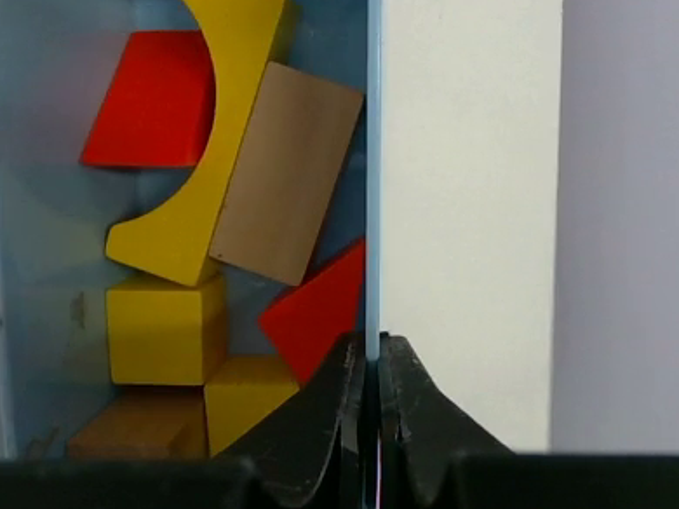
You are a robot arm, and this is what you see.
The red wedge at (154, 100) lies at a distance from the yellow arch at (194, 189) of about 24mm.
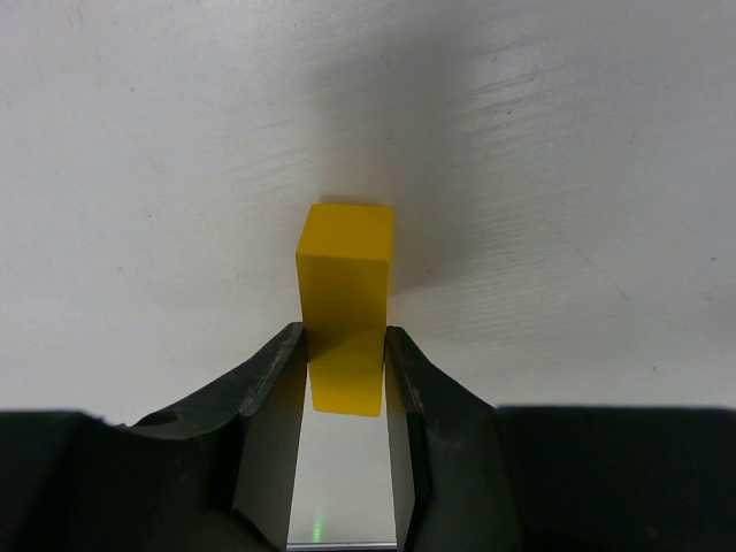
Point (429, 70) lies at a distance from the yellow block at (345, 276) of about 56mm.
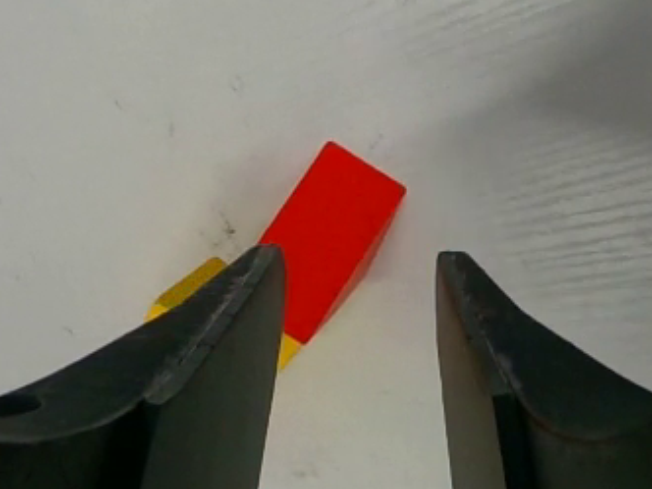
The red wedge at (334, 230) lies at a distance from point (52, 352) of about 159mm.
